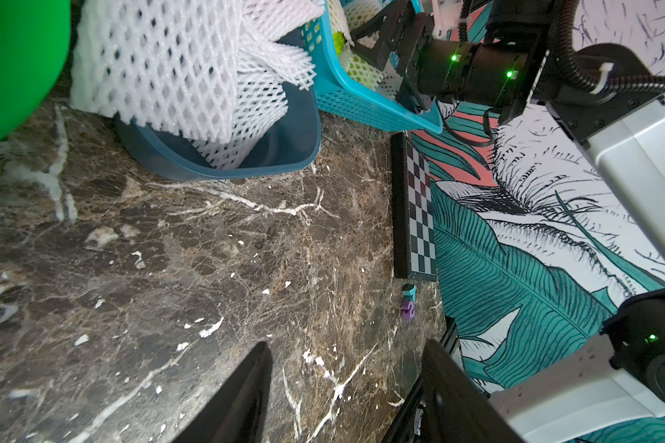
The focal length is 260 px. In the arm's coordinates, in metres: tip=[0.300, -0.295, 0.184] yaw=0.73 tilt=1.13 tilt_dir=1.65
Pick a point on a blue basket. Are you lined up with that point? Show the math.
Blue basket: at (345, 97)
Going straight down, the gripper lands at: (169, 327)
Error right in the image ~ 0.100 m
Error up in the image ~ 0.220 m
Image right, in the arm's axes = (cos(yaw), sin(yaw)) = (cos(0.73), sin(0.73)) = (0.745, 0.667)
Image up, in the arm's axes = (-sin(yaw), cos(yaw)) = (-0.667, 0.745)
Move = error right * image right + error up * image up = 0.100 * (0.745, 0.667) + 0.220 * (-0.667, 0.745) = (-0.072, 0.231) m
New position = tip + move = (0.300, -0.295) + (-0.072, 0.231) = (0.228, -0.064) m
Distance to move = sqrt((-0.072)**2 + 0.231**2) = 0.242 m
Lined up (within 0.02 m)? 0.242 >= 0.02, so no
